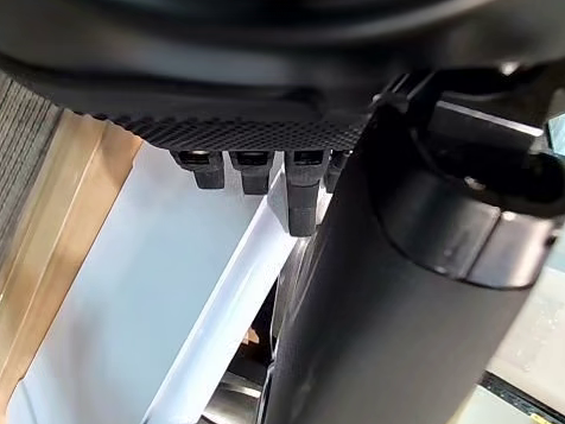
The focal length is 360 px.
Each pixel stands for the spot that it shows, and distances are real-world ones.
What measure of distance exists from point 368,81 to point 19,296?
0.510 m

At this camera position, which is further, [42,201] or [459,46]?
[42,201]

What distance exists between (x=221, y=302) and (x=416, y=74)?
0.193m

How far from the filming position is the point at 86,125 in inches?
17.51

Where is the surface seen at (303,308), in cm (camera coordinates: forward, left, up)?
(7.2, -0.4, -2.0)

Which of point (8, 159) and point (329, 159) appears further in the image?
point (8, 159)

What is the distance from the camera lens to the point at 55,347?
1.260 ft

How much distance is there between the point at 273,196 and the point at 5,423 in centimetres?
46.1

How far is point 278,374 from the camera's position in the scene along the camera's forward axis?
3.17 inches

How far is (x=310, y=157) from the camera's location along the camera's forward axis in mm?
143

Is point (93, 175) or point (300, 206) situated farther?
point (93, 175)

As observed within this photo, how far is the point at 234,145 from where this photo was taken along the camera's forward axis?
9.3 cm

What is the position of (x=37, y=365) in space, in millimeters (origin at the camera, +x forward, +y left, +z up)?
(401, 278, -175)

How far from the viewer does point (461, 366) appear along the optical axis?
2.47 inches

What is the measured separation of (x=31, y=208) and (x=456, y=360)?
1.834ft

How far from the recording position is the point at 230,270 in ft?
0.735

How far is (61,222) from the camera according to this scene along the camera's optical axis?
1.362ft
